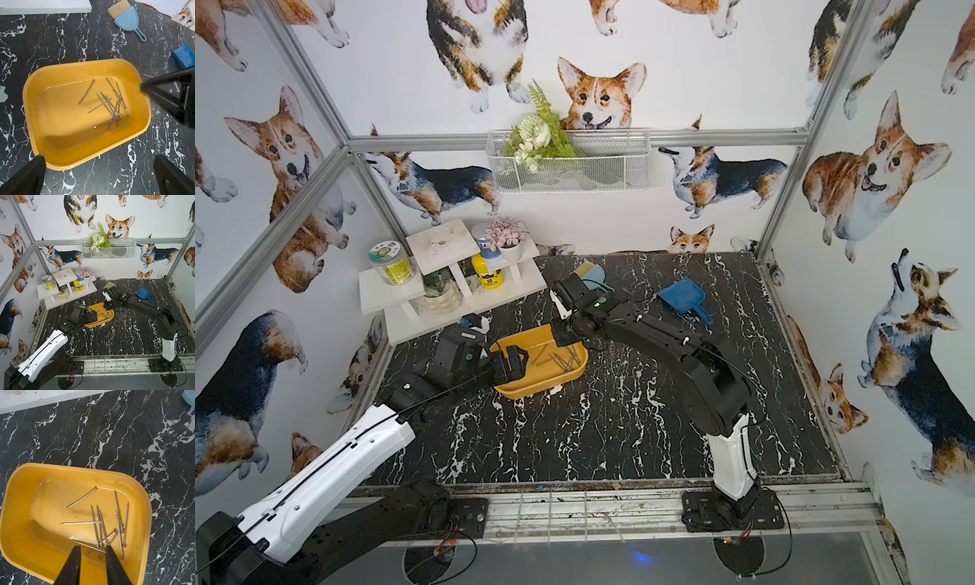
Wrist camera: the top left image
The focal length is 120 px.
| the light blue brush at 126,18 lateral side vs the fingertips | Right. |
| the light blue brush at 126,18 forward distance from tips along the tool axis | 406 millimetres. |
